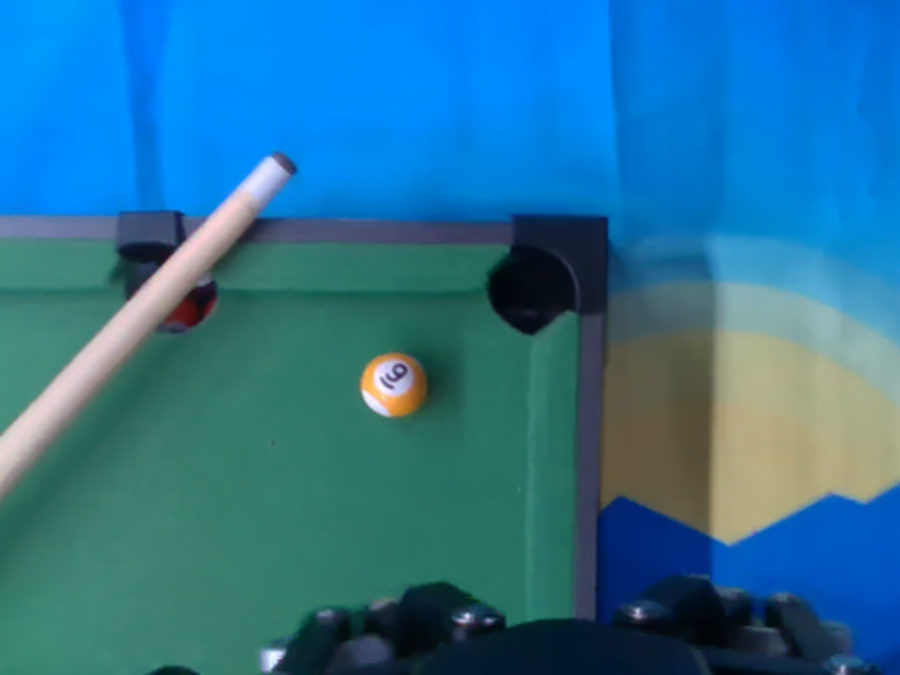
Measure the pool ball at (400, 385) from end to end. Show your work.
Physical size ≈ 2.5 cm
Edges: (361, 385), (426, 385)
Size in the image = 426 − 361 = 65 px
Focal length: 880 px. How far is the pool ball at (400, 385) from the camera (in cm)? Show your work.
Distance = focal length × physical size / size in the image = 880 × 2.5 / 65 = 33.8 cm
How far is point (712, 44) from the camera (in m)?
0.419
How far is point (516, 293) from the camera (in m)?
0.367
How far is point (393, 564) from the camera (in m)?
0.370
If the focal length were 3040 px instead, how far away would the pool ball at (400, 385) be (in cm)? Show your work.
Distance = focal length × physical size / size in the image = 3040 × 2.5 / 65 = 116.9 cm
